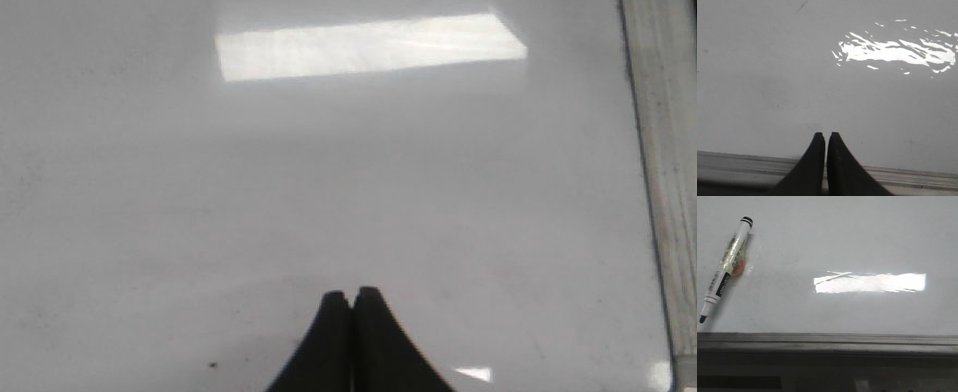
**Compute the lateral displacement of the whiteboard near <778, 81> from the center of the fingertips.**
Roughly 3.9cm left for the whiteboard near <778, 81>.

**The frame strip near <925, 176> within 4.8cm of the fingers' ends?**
no

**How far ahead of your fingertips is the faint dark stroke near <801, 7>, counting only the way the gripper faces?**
Around 9.5cm to go.

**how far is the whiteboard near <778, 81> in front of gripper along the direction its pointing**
Looks like 5.9cm.

